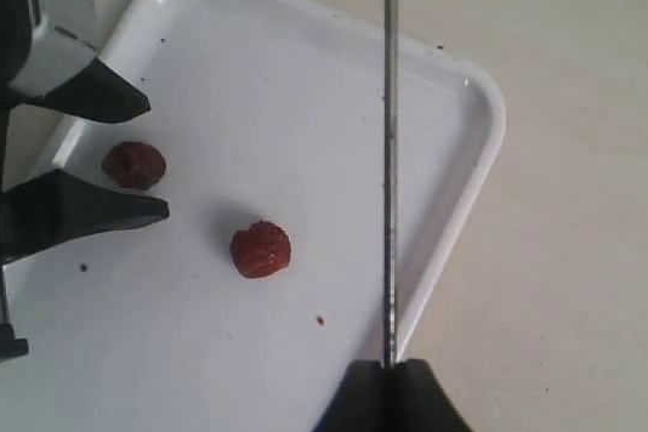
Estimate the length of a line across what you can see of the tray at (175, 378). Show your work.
Physical span ≈ 16.5 cm
Edge pixels: (30, 259), (380, 266)
Span in the image = √((380 - 30)² + (266 - 259)²) = 350 px
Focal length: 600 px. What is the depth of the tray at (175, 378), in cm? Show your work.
Depth = focal length × physical span / span in the image = 600 × 16.5 / 350 = 28.3 cm
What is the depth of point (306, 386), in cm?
25.4
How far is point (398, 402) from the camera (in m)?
0.096
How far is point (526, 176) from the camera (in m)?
0.261
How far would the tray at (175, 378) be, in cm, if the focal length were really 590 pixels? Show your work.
Depth = focal length × physical span / span in the image = 590 × 16.5 / 350 = 27.8 cm
